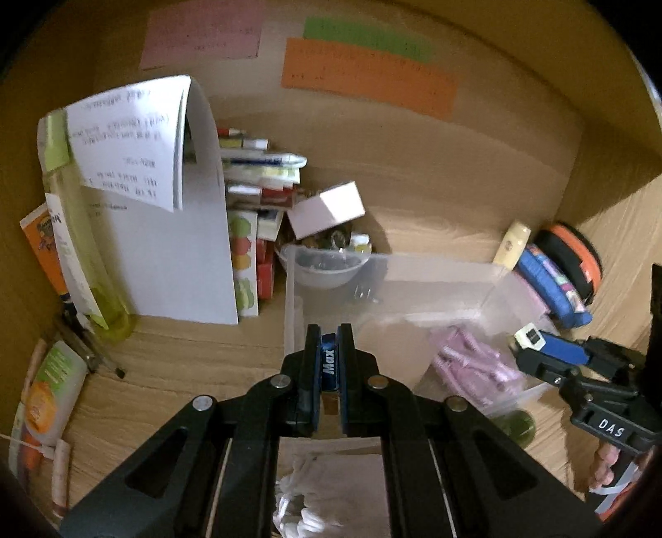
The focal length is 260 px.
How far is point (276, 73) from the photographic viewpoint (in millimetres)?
207

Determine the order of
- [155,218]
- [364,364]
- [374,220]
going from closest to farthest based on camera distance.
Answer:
[364,364]
[155,218]
[374,220]

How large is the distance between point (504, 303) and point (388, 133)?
24.5 centimetres

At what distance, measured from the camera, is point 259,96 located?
0.220 m

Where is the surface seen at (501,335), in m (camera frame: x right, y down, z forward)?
(0.206, 0.081, 0.250)

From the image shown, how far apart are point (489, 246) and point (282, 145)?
368 mm

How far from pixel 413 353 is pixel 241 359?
0.144m

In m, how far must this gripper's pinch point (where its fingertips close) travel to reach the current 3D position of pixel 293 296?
0.046

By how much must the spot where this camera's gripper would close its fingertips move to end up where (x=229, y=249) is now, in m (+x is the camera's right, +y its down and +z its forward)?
(-0.079, -0.049, 0.056)

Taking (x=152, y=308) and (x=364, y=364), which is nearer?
(x=364, y=364)

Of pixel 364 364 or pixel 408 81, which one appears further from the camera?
pixel 408 81

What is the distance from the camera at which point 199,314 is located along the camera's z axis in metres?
0.222

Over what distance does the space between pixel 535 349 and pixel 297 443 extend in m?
0.166

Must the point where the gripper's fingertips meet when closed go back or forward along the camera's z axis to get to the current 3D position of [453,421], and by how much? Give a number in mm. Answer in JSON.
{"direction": "back", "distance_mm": 74}

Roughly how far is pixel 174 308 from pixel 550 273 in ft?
1.647

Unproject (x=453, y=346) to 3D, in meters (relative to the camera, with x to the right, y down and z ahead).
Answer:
(0.115, 0.074, 0.213)

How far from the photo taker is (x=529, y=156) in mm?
283

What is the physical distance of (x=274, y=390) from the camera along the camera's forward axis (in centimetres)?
7.3

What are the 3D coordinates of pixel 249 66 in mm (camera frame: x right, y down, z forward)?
(-86, -213, 196)

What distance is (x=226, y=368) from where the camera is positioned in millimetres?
194

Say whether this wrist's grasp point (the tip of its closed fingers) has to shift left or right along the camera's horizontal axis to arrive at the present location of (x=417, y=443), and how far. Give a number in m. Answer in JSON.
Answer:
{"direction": "right", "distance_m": 0.022}

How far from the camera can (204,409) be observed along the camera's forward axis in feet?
0.201

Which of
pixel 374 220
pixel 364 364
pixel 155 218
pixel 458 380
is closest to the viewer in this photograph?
pixel 364 364

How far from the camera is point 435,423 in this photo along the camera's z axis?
6.1cm

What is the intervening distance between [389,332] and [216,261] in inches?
5.62

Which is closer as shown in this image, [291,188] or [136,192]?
[136,192]

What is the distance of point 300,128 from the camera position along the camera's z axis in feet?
0.819
